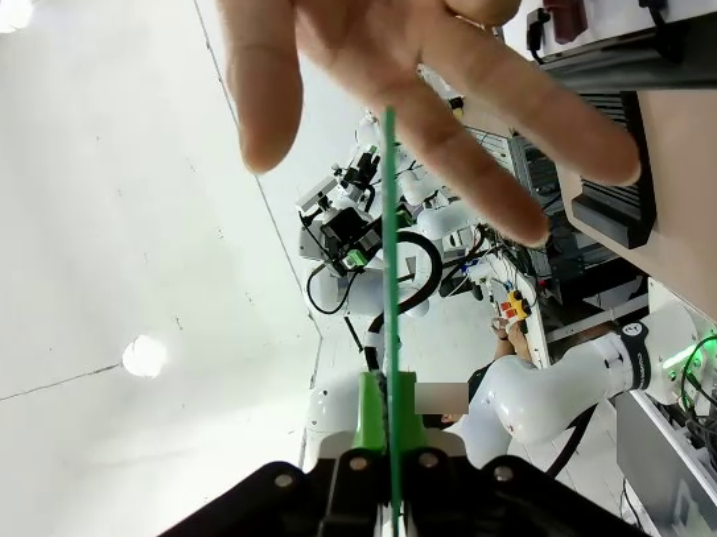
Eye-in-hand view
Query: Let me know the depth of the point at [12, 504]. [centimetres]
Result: approximately 307.0 centimetres
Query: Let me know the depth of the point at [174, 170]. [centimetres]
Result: approximately 468.1 centimetres
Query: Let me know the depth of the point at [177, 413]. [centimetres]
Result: approximately 480.9 centimetres
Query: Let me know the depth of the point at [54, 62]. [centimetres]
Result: approximately 398.0 centimetres
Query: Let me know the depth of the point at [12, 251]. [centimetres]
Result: approximately 410.2 centimetres
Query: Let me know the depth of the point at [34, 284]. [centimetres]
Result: approximately 435.0 centimetres
